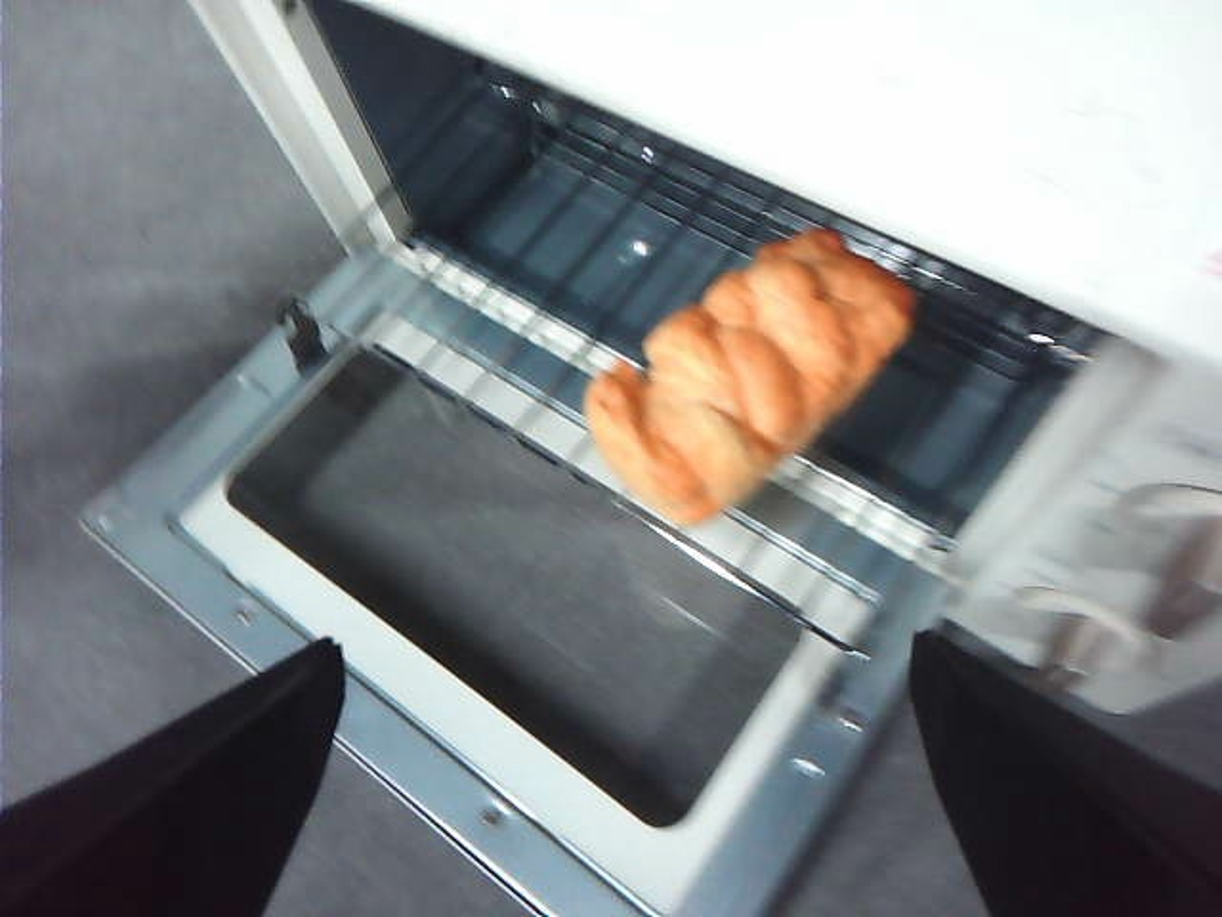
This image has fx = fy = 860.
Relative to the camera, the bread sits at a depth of 251 mm.
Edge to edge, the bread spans 55 mm.
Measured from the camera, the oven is 333 mm away.
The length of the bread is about 102 mm.
